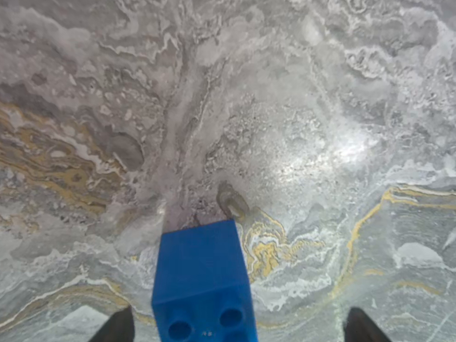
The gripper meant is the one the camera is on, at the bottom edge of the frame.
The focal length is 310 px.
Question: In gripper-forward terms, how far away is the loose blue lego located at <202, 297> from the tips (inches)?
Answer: 0.3 in

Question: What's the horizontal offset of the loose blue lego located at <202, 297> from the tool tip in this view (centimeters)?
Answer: left 1.1 cm

